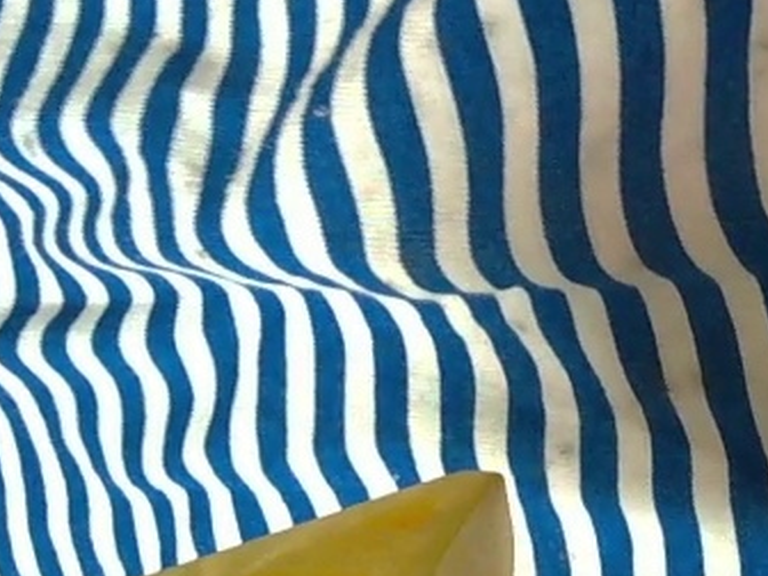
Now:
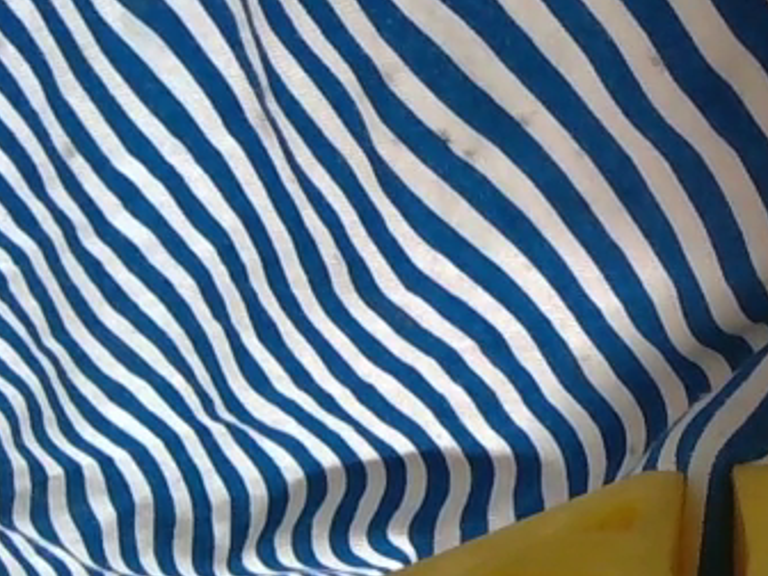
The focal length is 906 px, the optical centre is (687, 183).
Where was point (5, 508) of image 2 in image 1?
out of view
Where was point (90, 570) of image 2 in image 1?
out of view
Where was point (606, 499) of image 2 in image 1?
on the gripper
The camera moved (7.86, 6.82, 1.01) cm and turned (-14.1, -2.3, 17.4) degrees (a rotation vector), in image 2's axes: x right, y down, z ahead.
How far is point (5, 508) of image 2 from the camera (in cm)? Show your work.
In image 1: out of view, so can't triangulate
Depth by eye ≈ 20.6 cm
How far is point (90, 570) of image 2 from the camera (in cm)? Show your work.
In image 1: out of view, so can't triangulate
Depth by eye ≈ 20.7 cm
